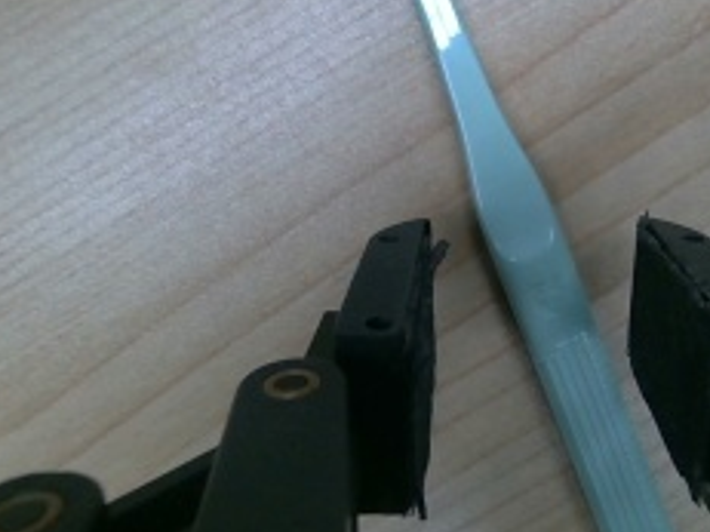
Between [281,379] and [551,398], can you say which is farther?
[551,398]

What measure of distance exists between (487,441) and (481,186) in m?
0.048

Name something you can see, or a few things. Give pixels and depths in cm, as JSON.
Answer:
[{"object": "pale blue-green toothbrush", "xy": [490, 158], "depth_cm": 10.9}]

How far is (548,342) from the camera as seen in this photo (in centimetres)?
11.4

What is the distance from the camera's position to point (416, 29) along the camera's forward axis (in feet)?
0.361

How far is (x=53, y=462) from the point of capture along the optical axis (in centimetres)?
13.4

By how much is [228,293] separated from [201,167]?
0.023 m

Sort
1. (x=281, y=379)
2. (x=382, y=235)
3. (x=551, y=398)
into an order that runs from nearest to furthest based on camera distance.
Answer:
(x=281, y=379) < (x=382, y=235) < (x=551, y=398)

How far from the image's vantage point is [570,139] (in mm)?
111

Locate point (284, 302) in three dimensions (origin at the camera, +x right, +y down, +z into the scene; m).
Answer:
(-0.012, 0.006, 0.123)

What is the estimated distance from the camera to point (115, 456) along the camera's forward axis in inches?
5.22

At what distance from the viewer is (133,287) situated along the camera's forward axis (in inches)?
4.93

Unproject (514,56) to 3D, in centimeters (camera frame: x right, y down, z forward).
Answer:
(2.7, -3.5, 10.9)

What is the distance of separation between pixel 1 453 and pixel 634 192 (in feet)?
0.408

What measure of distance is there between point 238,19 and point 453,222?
1.94 inches

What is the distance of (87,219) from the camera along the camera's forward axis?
12.4 cm

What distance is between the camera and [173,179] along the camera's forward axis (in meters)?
0.120

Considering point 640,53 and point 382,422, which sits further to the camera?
point 640,53
